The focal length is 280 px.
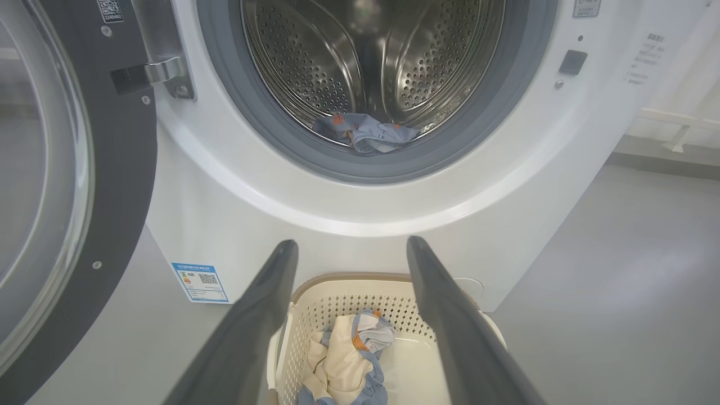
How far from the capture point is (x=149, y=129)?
0.247 m

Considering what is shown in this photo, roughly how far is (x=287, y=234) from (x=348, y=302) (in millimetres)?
165

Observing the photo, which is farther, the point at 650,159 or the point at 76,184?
the point at 650,159

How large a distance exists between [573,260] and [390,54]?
695mm

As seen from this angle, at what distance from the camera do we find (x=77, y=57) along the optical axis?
0.578 ft

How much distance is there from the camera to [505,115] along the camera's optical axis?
0.309 metres

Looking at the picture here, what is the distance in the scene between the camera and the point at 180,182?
0.332 meters

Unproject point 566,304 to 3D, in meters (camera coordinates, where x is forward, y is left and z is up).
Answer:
(0.611, -0.465, -0.196)

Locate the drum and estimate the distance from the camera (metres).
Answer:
(383, 56), 0.563 metres

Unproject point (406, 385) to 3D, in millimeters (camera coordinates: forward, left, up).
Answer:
(451, -76, -278)

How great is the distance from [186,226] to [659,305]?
3.315 ft

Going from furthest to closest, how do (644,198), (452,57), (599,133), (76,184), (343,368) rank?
(644,198)
(452,57)
(343,368)
(599,133)
(76,184)

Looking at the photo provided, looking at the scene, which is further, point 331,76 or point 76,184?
point 331,76

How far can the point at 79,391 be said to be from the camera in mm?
396

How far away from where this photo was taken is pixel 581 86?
0.937ft

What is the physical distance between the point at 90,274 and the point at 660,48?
22.34 inches

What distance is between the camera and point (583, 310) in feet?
1.970

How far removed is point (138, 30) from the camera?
21.3cm
